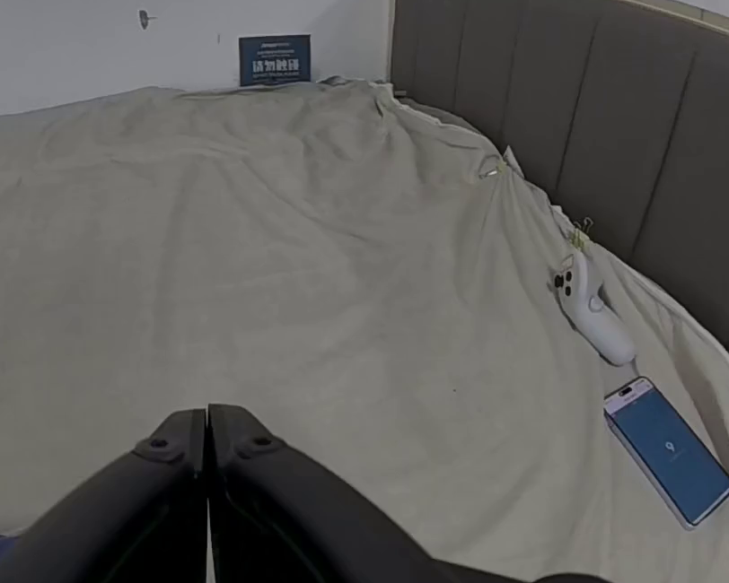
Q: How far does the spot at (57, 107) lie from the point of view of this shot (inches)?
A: 36.9in
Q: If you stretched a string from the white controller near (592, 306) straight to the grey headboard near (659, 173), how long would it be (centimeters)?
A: 16.7cm
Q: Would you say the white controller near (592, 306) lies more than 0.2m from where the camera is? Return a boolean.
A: true
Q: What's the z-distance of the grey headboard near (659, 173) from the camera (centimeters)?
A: 51.6cm
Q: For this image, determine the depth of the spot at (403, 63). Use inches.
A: 41.7in
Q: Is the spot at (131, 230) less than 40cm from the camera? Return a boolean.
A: false
